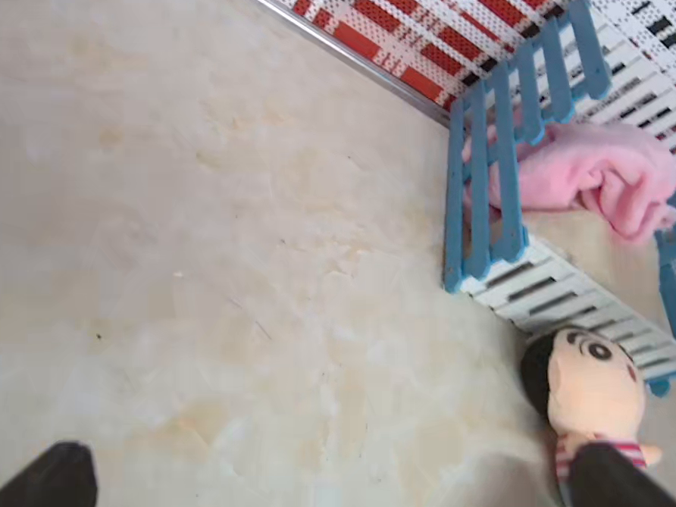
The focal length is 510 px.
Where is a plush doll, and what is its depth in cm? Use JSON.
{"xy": [583, 382], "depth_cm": 47.6}
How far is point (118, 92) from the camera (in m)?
0.416
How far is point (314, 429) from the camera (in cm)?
38.3
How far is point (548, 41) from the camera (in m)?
0.591
